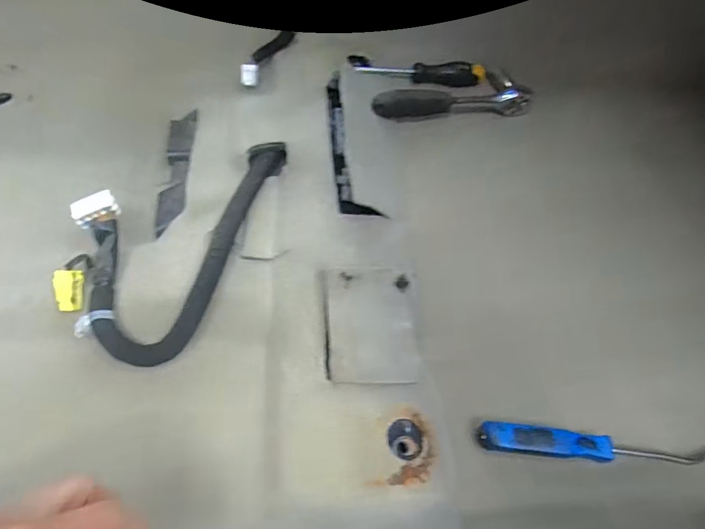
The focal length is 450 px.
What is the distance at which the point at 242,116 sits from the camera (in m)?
0.495

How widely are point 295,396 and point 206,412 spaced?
8.9cm

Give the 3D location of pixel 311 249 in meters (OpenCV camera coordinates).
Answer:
(-0.039, -0.013, 0.415)

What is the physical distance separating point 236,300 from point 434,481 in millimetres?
227

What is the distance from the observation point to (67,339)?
1.323ft

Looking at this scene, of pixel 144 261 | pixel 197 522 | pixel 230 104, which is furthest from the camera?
pixel 230 104

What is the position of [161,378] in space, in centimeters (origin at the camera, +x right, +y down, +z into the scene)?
(-17.2, 10.3, 39.1)

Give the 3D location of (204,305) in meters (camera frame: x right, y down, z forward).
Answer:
(-0.135, 0.038, 0.397)

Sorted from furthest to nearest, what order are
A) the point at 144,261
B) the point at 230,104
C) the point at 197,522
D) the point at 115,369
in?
the point at 230,104, the point at 144,261, the point at 115,369, the point at 197,522

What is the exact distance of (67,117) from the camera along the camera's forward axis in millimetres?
532

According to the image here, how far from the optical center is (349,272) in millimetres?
389

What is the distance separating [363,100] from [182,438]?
36.8cm

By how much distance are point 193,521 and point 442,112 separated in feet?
1.501

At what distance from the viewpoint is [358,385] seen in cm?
34.7

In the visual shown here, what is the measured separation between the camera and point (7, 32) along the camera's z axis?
513 millimetres

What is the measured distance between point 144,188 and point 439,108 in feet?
1.145

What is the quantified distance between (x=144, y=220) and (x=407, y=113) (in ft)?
1.031

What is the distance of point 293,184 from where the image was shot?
17.92 inches

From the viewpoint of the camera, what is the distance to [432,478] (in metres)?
0.332

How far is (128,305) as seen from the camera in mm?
411

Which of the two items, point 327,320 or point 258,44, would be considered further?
point 258,44

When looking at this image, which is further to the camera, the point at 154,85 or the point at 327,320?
the point at 154,85
